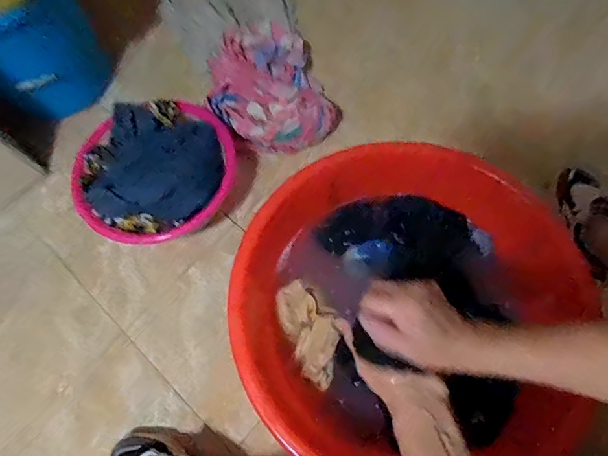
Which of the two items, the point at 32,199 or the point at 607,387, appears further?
the point at 32,199

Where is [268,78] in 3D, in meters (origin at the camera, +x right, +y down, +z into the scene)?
(-0.081, -0.337, 0.869)

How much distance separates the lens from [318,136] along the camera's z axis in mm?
810

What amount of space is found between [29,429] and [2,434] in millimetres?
51

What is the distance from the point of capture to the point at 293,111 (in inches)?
30.27

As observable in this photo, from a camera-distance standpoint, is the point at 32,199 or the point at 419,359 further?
the point at 32,199

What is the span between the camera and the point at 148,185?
0.739m

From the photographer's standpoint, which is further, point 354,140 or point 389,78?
point 389,78

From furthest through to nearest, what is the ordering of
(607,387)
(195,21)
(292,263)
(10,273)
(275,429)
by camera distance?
(195,21) > (10,273) > (292,263) > (275,429) > (607,387)

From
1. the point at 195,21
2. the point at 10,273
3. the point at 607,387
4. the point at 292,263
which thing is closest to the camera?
the point at 607,387

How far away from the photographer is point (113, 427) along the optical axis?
670mm

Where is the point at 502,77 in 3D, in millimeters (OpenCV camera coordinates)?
(468, -355, 912)

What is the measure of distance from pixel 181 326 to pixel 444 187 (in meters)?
0.553

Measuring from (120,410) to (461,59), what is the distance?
1.044 metres

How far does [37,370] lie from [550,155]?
1.241 metres

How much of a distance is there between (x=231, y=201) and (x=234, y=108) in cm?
19.2

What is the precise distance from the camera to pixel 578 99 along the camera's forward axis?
85.6 centimetres

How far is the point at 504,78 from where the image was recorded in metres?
0.911

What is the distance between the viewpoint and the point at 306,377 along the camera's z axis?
2.071 feet

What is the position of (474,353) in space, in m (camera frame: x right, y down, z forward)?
(0.158, 0.117, 0.360)

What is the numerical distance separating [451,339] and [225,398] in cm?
46.1

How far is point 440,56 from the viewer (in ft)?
3.139

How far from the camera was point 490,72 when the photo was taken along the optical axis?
0.919m
